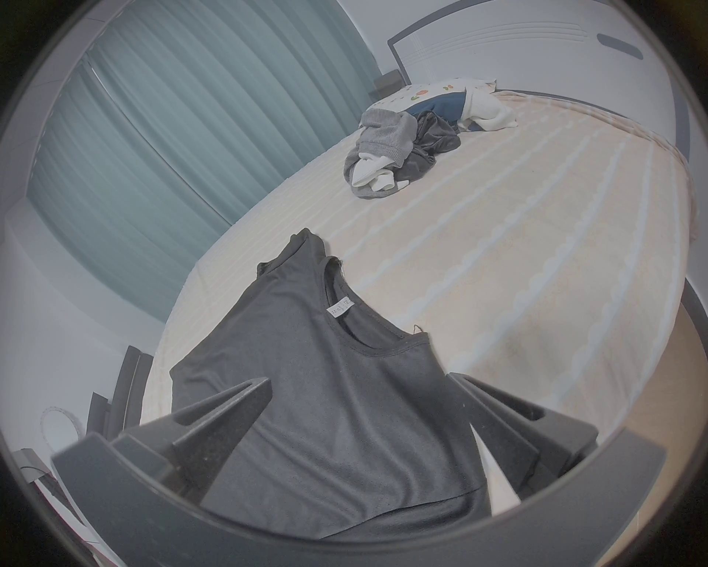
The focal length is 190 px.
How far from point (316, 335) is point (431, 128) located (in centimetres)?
50.8

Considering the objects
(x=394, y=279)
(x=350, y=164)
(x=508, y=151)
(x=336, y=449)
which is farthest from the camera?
(x=350, y=164)

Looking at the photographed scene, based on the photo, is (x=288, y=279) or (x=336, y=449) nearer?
(x=336, y=449)

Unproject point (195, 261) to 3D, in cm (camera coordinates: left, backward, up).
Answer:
(151.3, -150.1, 21.5)

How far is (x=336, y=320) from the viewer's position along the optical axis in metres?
0.231

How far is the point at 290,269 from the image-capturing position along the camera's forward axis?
1.170ft

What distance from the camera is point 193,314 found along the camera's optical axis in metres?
0.576

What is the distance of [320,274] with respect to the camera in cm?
27.7

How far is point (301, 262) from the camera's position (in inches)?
13.68

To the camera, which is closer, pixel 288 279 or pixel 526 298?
pixel 526 298

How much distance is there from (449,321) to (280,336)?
230mm

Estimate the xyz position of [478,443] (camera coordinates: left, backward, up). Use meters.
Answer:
(-0.098, -0.106, -0.125)

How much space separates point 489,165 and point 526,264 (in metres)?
0.235

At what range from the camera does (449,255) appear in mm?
218

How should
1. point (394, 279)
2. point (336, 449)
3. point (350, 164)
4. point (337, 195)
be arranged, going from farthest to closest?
point (337, 195) > point (350, 164) > point (394, 279) > point (336, 449)

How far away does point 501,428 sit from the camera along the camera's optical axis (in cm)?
4.6

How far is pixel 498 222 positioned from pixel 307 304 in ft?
0.949

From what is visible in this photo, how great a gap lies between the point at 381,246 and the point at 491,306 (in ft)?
0.567

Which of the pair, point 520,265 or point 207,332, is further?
point 207,332

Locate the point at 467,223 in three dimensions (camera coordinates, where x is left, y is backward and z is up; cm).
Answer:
(-15.4, -22.9, 8.2)

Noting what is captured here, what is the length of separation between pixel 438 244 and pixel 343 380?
0.656 ft

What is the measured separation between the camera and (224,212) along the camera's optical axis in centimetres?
134.2

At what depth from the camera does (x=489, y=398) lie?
5.9 centimetres
